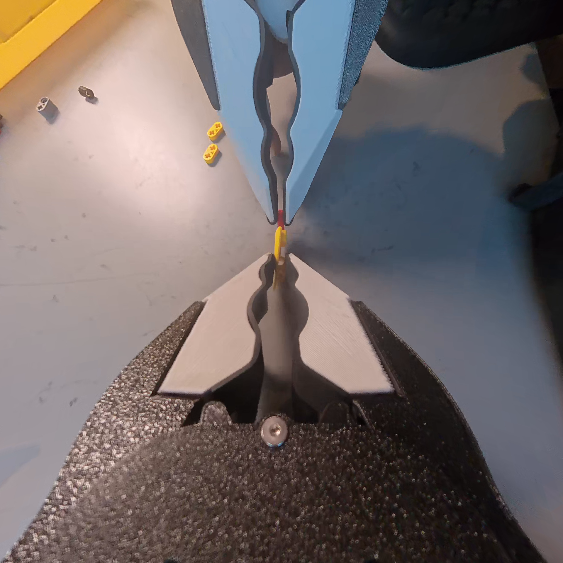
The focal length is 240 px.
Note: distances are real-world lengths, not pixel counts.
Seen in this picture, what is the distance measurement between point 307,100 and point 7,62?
293mm

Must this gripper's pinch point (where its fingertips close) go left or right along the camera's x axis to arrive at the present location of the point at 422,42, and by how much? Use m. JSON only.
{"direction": "right", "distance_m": 0.112}

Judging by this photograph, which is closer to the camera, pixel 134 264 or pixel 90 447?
pixel 90 447

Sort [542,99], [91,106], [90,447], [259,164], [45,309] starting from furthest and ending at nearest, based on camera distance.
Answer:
[91,106]
[542,99]
[45,309]
[259,164]
[90,447]

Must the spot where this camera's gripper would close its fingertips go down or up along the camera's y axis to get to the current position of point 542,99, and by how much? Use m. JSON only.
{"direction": "up", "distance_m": 0.126}

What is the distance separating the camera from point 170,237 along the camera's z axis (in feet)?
0.555

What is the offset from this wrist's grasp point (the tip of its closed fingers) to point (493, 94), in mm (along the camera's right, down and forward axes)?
(167, -133, 34)

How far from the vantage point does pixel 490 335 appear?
0.140 metres

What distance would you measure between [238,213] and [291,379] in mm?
118

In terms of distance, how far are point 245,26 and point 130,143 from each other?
0.142m

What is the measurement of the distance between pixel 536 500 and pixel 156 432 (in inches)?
7.25

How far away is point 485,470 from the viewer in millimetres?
50

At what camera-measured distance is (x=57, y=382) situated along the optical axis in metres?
0.146

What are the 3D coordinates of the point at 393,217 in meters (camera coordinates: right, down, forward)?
(0.078, -0.044, 0.164)

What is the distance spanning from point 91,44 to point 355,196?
0.296 m

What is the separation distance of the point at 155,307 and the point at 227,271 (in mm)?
53

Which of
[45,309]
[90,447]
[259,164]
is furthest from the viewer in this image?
[45,309]

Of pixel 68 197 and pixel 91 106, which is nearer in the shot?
pixel 68 197

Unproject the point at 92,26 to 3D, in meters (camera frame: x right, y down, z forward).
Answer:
(-0.188, -0.253, 0.235)

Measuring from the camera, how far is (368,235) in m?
0.162

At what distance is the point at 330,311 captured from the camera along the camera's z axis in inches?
3.61

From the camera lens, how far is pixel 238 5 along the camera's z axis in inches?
3.90

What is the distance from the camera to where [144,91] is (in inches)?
8.20

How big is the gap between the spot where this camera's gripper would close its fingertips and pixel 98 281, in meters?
0.127

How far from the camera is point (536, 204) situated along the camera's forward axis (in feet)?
0.482

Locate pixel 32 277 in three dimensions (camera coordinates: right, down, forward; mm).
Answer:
(-175, -3, 166)
